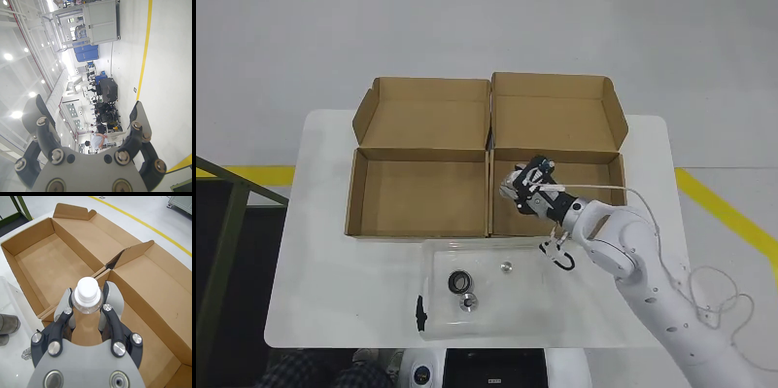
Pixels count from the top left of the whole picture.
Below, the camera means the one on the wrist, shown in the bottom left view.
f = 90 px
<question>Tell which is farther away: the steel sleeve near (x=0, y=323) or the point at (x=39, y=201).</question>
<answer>the point at (x=39, y=201)</answer>
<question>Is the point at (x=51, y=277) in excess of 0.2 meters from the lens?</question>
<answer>yes</answer>
